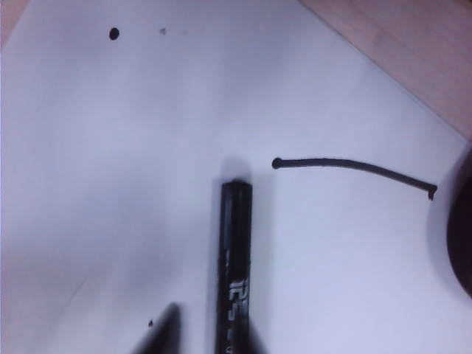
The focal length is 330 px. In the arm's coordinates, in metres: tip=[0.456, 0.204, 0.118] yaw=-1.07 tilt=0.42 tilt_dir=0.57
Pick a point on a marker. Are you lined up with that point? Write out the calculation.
Marker: pixel (234, 265)
Where the gripper would land: (227, 238)
Offset right in the picture: about 0.004 m
Offset up in the picture: about -0.012 m
Picture right, in the arm's axes = (cos(yaw), sin(yaw)) = (cos(-1.07), sin(-1.07)) = (0.480, -0.877)
Picture up, in the arm's axes = (-sin(yaw), cos(yaw)) = (0.877, 0.480)
Move = offset right * picture right + offset up * picture up = 0.004 * (0.480, -0.877) + (-0.012) * (0.877, 0.480) = (-0.009, -0.009) m
Goal = tip + move = (0.456, 0.204) + (-0.009, -0.009) = (0.447, 0.195) m
Distance to move = sqrt((-0.009)^2 + (-0.009)^2) = 0.013 m
Lined up (within 0.02 m)? 0.013 < 0.02, so yes
